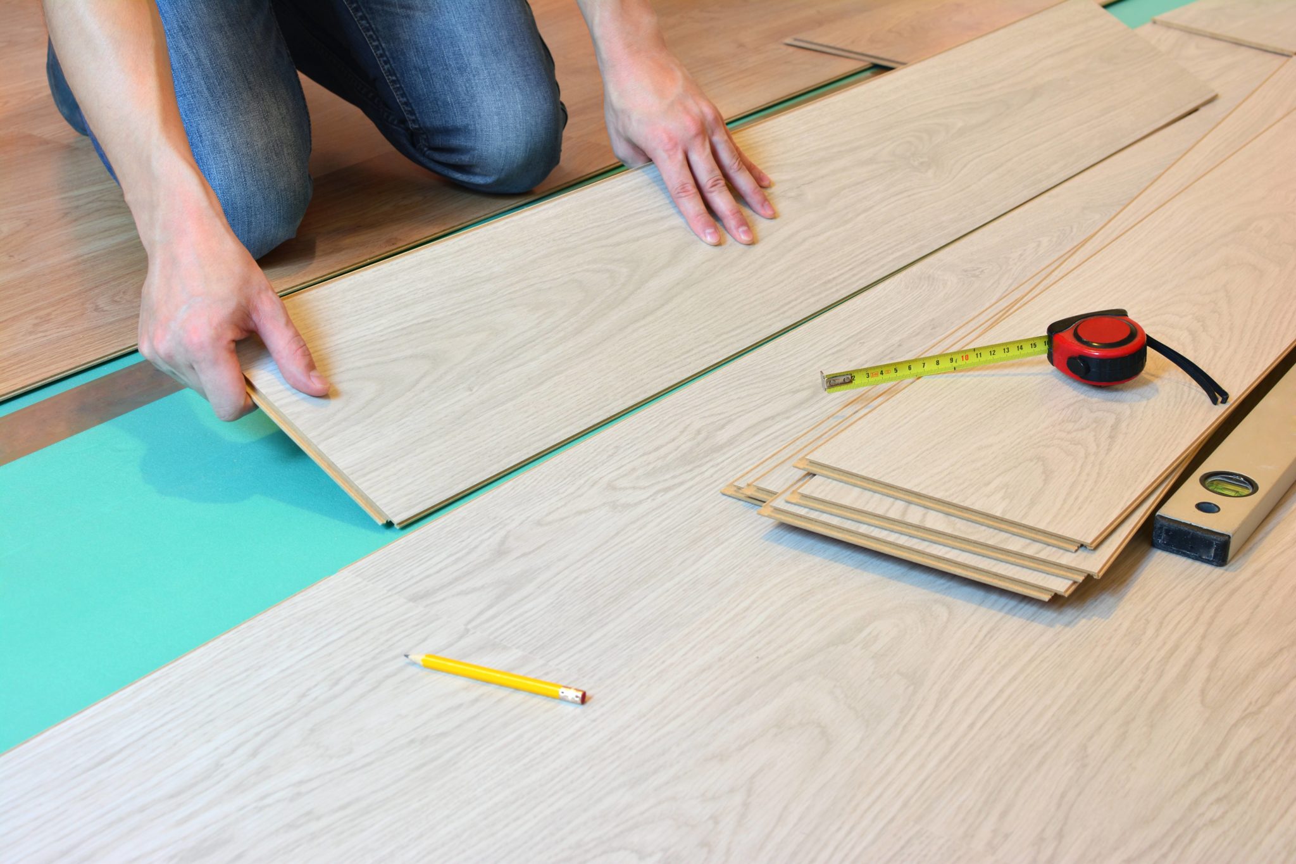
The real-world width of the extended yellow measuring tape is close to 1.3 centimeters.
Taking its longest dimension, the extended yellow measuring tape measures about 16.2 centimeters.
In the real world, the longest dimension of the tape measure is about 26.5 centimeters.
